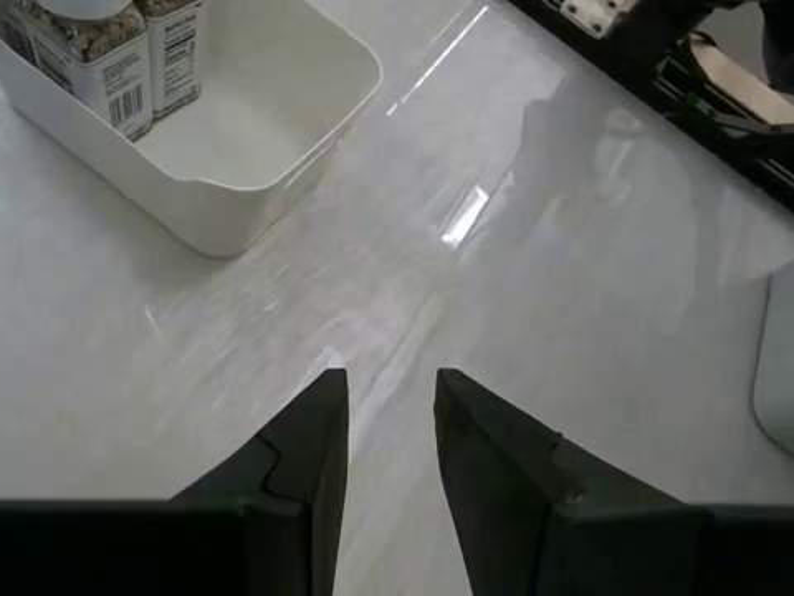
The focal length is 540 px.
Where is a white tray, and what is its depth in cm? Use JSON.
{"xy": [308, 65], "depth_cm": 32.4}
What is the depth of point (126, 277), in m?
0.289
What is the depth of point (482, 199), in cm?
39.1
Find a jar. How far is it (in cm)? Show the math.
Position in the image: (88, 33)
Endpoints: (42, 69), (149, 69)
Size in the image = 149 − 42 = 107 px
Physical size ≈ 5.1 cm
Distance from the camera = focal length × physical size / size in the image = 540 × 5.1 / 107 = 25.7 cm
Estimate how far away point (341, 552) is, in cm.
26.4
